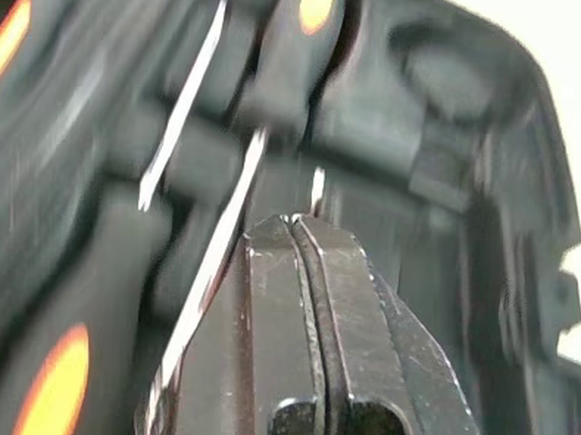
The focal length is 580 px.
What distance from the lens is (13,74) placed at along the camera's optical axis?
0.140 m

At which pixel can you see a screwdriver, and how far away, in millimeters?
[281, 72], 178 millimeters

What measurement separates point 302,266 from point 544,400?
0.099m

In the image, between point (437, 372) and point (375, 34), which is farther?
point (375, 34)

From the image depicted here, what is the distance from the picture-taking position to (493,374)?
0.156m

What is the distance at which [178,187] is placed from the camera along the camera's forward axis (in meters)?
0.146

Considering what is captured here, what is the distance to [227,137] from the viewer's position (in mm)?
161

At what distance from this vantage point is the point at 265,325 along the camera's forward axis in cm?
6.5

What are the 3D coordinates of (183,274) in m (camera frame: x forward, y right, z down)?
(0.136, -0.025, 0.013)

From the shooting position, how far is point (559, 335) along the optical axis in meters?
0.153

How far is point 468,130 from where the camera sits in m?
0.205

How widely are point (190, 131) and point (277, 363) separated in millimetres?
107

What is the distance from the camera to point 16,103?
13.5cm

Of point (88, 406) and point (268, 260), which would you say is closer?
point (268, 260)

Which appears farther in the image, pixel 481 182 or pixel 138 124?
pixel 481 182

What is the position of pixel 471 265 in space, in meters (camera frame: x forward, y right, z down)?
(0.180, 0.054, 0.014)

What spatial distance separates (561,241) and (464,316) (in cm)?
3.5
